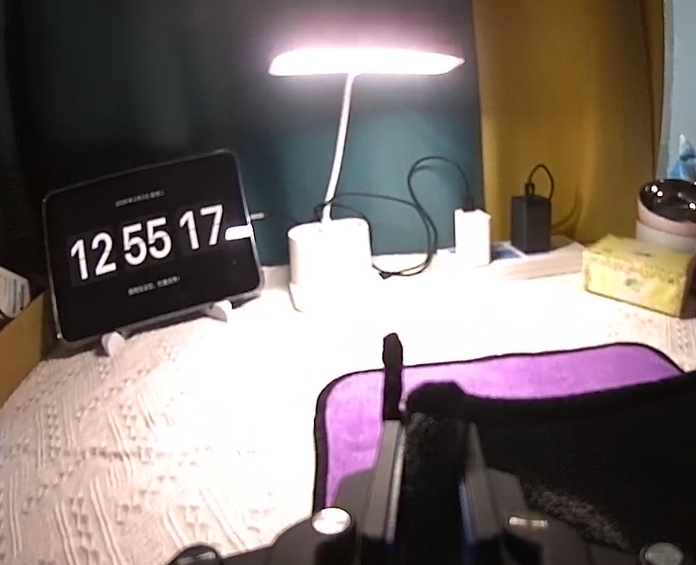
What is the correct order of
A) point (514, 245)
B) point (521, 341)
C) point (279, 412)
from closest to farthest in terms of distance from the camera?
point (279, 412) < point (521, 341) < point (514, 245)

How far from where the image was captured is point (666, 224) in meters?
0.421

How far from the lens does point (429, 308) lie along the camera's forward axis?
17.84 inches

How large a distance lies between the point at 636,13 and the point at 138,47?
62.9 cm

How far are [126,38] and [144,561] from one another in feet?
1.774

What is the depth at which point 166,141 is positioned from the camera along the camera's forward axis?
50.1 cm

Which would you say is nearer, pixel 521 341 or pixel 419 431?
pixel 419 431

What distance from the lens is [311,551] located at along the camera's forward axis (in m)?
0.066

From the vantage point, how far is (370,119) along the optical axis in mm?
496

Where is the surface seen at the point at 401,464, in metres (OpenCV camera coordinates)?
(0.011, 0.041, 0.093)

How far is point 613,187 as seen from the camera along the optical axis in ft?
1.683

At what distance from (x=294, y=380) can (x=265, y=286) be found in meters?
0.213

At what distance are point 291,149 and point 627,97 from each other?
44.1 centimetres

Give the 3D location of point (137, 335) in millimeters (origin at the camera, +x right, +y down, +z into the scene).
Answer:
(-241, 53, 455)

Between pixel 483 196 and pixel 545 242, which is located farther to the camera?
pixel 483 196

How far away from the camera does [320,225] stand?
51.4cm

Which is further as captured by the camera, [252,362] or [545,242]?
[545,242]

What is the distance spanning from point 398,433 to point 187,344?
0.374m

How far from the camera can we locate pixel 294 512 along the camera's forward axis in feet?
0.757

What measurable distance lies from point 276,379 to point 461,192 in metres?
0.335

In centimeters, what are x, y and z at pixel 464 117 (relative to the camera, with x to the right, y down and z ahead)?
(13.7, -20.9, 50.7)

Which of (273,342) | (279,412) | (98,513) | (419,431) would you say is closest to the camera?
(419,431)

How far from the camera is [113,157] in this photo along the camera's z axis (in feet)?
1.613
